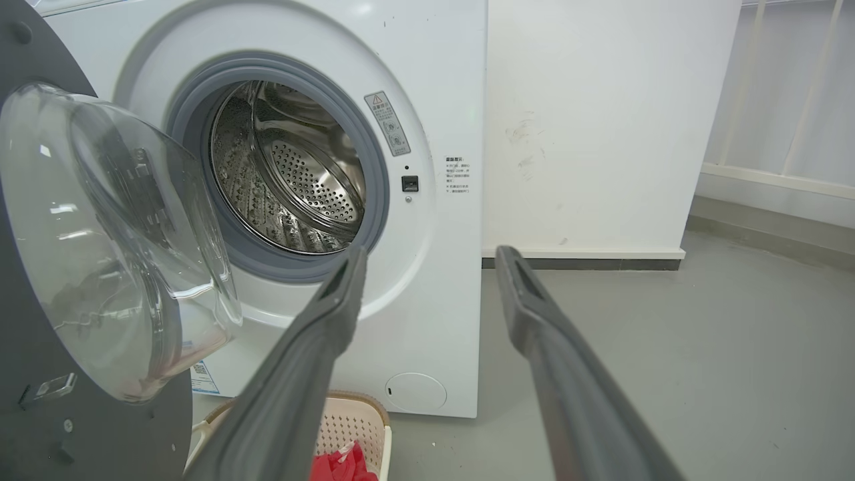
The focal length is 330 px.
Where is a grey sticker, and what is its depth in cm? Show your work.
Position in the image: (378, 102)
Opposite edges: (374, 93), (403, 153)
Apparent size = √((403 − 374)² + (153 − 93)²) = 67 px
Actual size ≈ 8.0 cm
Depth = focal length × actual size ÷ apparent size = 330 × 8.0 ÷ 67 = 39.4 cm
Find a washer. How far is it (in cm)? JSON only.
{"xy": [349, 72], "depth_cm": 40.0}
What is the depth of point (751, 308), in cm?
88.4
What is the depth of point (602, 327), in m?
0.868
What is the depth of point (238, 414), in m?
0.061
